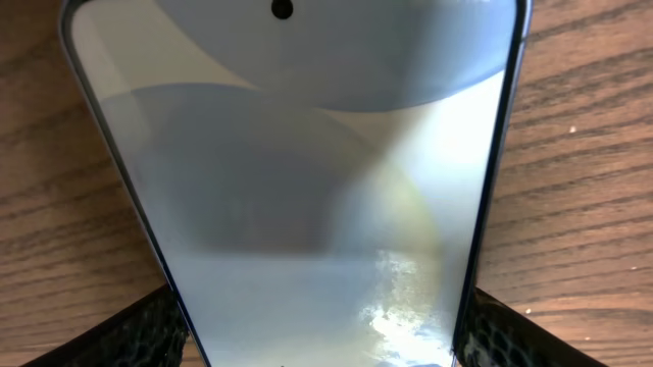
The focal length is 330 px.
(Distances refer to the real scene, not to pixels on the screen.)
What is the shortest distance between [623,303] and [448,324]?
5.5 centimetres

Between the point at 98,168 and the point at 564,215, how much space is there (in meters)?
0.11

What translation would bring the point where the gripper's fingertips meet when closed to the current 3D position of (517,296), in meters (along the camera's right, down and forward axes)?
(0.056, -0.001, 0.000)

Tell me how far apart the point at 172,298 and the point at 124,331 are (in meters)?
0.02

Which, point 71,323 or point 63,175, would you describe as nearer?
point 63,175

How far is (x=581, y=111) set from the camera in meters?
0.07

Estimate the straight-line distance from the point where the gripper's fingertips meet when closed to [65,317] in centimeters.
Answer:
8.3

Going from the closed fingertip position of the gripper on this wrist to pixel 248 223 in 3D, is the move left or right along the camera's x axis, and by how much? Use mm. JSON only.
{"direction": "left", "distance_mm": 17}

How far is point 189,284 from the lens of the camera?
84mm

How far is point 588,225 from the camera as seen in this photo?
8.2 cm

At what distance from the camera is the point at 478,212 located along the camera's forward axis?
0.244 feet

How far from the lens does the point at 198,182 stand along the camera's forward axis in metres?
0.07

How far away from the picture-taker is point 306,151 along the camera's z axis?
0.07 metres

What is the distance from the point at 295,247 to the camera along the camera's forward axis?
0.08 m

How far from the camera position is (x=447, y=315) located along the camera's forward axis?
88mm

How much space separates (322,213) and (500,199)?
4.3cm

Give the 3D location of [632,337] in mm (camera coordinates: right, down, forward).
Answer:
(97, 49, 105)

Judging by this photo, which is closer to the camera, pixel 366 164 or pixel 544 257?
pixel 366 164

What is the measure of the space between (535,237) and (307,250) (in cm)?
5.8

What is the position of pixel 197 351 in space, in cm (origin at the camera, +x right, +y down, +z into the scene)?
(-4.4, 5.6, 11.1)

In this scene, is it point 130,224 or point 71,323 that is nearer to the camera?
point 130,224

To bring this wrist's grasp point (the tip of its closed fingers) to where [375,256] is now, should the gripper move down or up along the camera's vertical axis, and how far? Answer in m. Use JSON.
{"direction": "up", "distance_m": 0.017}

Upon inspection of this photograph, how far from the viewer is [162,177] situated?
0.224 feet

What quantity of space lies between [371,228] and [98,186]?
65 mm

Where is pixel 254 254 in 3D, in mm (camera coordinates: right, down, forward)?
(-17, 16, 78)
